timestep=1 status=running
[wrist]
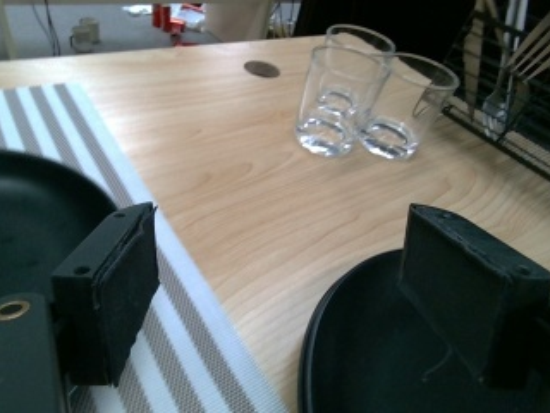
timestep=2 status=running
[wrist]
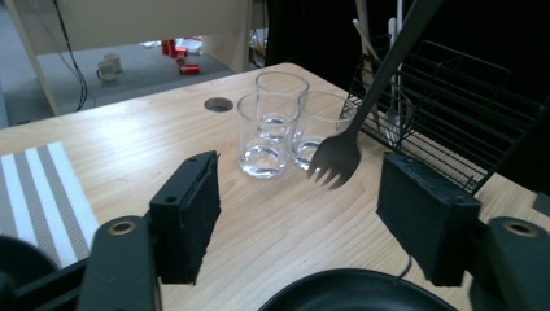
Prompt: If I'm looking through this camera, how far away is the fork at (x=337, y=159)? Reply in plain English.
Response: About 0.160 m from the camera.

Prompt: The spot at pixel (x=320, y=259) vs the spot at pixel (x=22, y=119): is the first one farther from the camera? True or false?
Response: False

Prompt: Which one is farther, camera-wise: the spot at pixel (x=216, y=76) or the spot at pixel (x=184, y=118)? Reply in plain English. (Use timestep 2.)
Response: the spot at pixel (x=216, y=76)

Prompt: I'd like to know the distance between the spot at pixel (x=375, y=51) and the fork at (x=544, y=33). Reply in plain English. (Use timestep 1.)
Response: Around 0.154 m, point to point.

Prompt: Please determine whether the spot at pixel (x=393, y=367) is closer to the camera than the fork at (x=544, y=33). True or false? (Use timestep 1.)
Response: True

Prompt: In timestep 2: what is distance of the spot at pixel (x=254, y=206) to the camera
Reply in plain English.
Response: 0.319 m.

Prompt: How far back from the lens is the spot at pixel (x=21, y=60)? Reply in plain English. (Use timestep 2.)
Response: Its depth is about 1.864 m.

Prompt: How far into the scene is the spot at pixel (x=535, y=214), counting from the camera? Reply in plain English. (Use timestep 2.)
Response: I'd say 0.363 m.

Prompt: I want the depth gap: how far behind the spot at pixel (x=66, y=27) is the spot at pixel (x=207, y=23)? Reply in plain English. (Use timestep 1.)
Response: Roughly 0.442 m farther from the camera.

